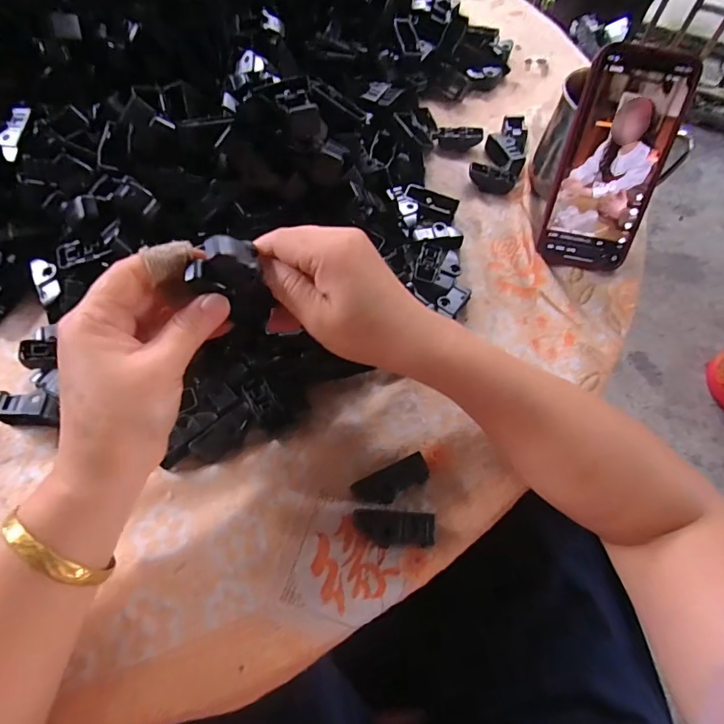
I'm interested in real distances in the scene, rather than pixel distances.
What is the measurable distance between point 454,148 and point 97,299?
1.214 ft

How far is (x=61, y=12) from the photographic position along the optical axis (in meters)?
0.361

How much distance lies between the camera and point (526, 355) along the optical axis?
1.114 feet

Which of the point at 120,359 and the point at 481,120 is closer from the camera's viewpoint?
the point at 120,359

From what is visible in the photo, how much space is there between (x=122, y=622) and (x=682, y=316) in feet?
4.320

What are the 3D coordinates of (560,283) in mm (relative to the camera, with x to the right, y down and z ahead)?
(170, -67, 380)

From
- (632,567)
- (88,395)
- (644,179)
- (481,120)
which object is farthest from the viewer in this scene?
(481,120)

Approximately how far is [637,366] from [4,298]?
4.147 ft

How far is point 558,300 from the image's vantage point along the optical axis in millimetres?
363

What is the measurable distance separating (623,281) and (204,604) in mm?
400

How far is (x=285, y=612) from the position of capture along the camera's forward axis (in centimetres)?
25.9

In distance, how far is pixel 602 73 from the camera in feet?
1.059

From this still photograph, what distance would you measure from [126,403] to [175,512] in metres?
0.108

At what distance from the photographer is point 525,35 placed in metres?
0.549

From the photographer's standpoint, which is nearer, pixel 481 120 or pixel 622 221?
pixel 622 221

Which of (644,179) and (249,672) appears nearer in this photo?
(249,672)

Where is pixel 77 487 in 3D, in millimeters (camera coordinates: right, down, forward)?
(-127, 56, 199)

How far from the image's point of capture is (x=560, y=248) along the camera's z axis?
38.0cm

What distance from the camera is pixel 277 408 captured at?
0.988 ft

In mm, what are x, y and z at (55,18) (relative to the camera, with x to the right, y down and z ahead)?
(-248, -278, 360)

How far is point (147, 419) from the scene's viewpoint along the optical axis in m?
0.213

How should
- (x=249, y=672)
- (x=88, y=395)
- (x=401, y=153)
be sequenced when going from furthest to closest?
(x=401, y=153) > (x=249, y=672) > (x=88, y=395)

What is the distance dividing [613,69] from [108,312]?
37.2cm
